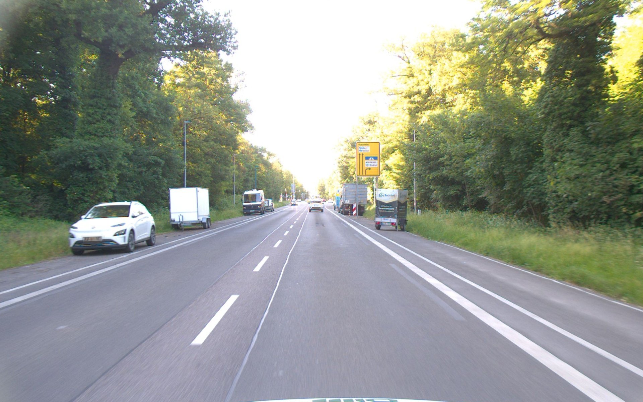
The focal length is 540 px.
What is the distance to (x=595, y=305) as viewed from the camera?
27.9 feet

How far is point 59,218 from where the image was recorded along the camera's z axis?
3201 centimetres

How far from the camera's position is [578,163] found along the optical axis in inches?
779

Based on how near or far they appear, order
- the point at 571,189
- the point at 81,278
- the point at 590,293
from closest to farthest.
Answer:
the point at 590,293 → the point at 81,278 → the point at 571,189

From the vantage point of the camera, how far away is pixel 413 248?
18.2m

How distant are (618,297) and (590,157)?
12.1 metres

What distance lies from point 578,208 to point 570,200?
45cm

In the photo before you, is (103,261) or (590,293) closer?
(590,293)

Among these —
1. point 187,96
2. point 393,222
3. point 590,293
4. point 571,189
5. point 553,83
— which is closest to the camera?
point 590,293

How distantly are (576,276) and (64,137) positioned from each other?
30.5 m

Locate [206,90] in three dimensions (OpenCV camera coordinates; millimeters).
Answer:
(-14013, -11802, 62758)

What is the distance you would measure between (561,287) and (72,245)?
15.6 metres

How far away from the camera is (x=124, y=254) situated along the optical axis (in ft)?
54.9

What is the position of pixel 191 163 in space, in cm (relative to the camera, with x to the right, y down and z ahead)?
(-1411, -344, 5641)

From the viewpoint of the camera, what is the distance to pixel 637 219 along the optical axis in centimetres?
1860

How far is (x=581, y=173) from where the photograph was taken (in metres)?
20.4

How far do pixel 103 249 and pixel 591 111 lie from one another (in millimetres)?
18899

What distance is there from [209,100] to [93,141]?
41.3 meters

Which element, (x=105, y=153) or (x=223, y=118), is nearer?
(x=105, y=153)

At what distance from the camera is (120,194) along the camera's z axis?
132ft

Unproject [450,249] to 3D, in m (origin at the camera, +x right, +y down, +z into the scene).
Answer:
(4.18, 1.64, 18.20)

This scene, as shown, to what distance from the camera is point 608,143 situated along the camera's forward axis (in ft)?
72.7

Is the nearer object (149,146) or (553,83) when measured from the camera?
(553,83)
